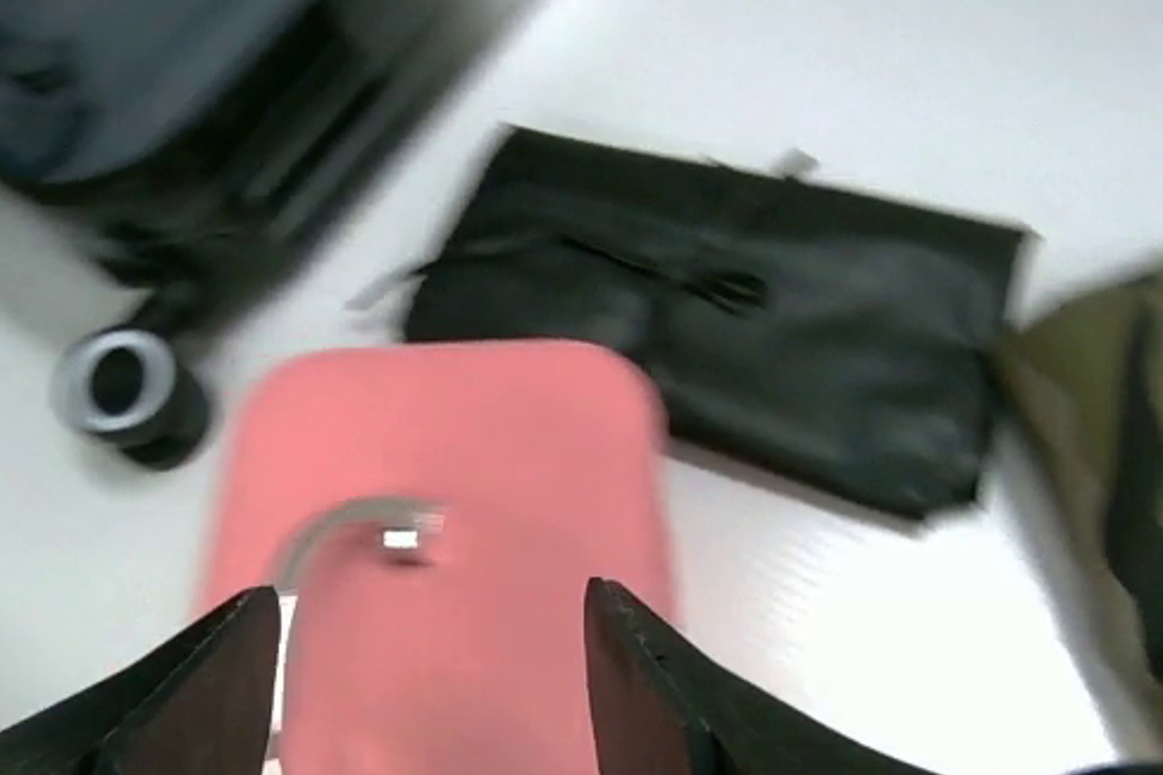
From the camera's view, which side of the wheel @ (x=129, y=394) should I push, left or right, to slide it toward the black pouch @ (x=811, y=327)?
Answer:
Left
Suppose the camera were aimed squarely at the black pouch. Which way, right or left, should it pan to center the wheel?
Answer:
Left
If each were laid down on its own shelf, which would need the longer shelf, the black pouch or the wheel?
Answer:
The black pouch
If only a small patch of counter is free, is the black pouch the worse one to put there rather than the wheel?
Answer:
Yes
